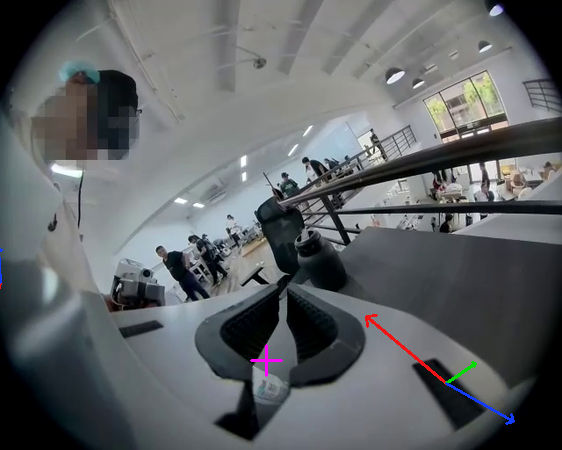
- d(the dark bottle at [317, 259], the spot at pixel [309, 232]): 9 cm
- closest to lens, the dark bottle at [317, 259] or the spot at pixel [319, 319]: The spot at pixel [319, 319]
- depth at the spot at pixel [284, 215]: 103 cm
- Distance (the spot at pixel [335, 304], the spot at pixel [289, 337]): 42 cm
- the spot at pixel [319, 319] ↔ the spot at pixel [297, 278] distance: 69 cm
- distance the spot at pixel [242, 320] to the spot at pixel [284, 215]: 97 cm
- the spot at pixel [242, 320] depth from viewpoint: 6 cm
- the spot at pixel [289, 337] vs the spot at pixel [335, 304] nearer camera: The spot at pixel [335, 304]
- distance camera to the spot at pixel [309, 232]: 44 cm
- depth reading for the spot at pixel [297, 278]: 71 cm
